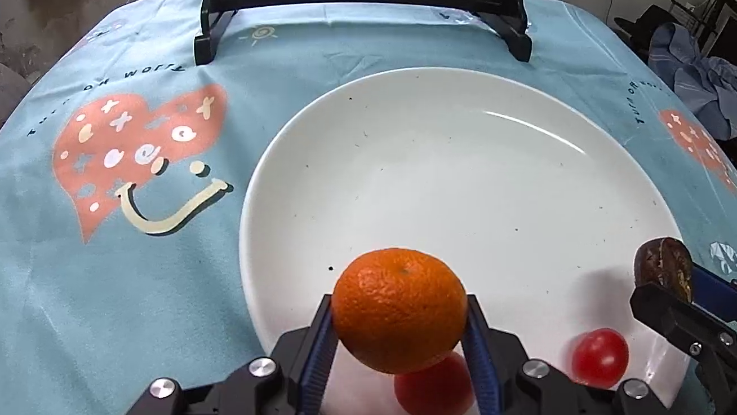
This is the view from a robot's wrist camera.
- Is the pixel column number of the red tomato located at (x=599, y=353) higher than that of the image's centre column?
- yes
- Suppose the robot picks up the big orange mandarin located at (x=399, y=305), then the red tomato located at (x=599, y=353). Which way does its hand move between the picks, right or left?
- right
